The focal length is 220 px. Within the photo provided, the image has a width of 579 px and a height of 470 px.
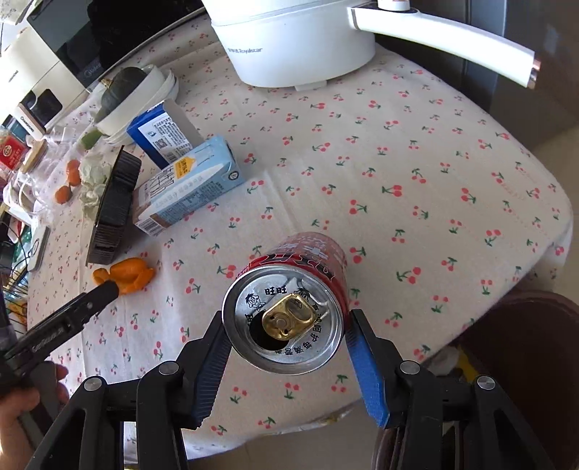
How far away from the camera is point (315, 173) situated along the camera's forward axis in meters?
0.231

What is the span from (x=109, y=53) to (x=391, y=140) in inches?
19.63

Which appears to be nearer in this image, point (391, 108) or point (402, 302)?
point (402, 302)

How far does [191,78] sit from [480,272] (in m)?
0.535

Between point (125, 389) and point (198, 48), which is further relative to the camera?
point (198, 48)

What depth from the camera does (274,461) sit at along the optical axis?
1.233 ft

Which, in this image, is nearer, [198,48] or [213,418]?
[213,418]

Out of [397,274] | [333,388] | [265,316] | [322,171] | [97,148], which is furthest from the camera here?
[97,148]

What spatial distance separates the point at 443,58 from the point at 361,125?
289mm

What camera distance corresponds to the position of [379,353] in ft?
0.269

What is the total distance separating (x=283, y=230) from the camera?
213mm

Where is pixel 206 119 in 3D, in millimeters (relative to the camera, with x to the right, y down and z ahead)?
(-118, -173, 328)

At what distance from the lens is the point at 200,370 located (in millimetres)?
76

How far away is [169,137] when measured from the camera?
0.228m

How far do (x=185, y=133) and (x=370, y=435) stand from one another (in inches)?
20.99

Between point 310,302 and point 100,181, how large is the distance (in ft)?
1.228

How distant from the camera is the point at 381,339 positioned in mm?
90

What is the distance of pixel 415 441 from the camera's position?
4.4 centimetres

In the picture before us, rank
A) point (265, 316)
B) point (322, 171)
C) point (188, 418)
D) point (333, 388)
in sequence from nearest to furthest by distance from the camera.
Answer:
point (188, 418), point (265, 316), point (333, 388), point (322, 171)

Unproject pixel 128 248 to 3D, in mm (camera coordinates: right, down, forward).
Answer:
(-194, 7, 272)

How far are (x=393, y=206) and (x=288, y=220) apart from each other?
0.086 metres

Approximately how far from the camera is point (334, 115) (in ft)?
0.862

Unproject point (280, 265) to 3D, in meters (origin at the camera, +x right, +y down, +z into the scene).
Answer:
(-0.004, 0.008, 0.100)
